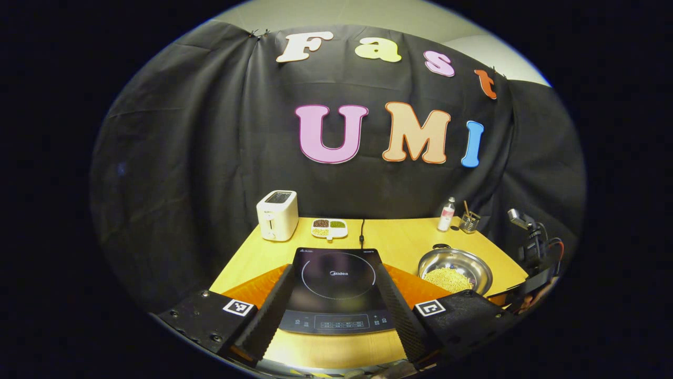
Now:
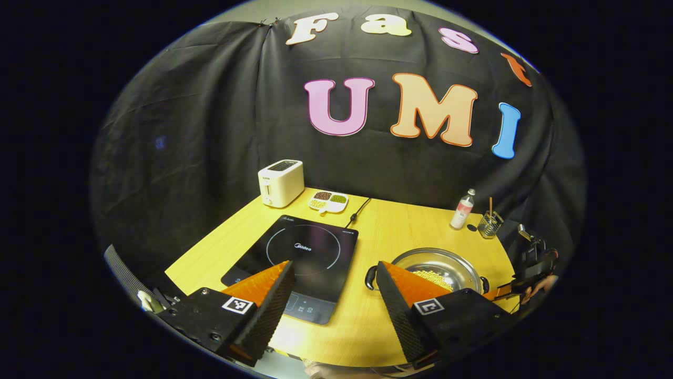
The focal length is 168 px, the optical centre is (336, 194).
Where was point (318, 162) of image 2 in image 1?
[310, 191]
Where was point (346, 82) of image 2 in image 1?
[340, 109]
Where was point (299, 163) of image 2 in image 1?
[294, 193]
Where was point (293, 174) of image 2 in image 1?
[292, 205]
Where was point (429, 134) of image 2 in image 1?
[413, 156]
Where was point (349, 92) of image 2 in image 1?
[343, 120]
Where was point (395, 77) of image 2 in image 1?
[387, 105]
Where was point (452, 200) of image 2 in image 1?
[433, 209]
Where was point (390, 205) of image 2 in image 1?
[383, 222]
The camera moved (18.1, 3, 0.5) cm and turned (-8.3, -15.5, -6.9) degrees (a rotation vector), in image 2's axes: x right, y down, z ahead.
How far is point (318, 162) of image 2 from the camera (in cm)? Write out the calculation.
Same point in image 1: (310, 191)
Lens distortion: small
Corrected for the turn = (310, 191) rotated by (8.3, 15.5, 6.9) degrees = (358, 166)
Disparity in x = 358 - 318 = 40 px
Pixels from centre = 358 - 336 = 22 px
Depth = (focal length * move right - pixels from centre * move ahead) / disparity = (168 * 18.1 - 22 * 0.5) / 40 = (3040.8 - 11) / 40 = 3029.8 / 40 = 75.7 cm
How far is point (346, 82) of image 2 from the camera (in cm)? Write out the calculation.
Same point in image 1: (340, 109)
Lens distortion: too large to triangulate
Depth ≈ 52.3 cm
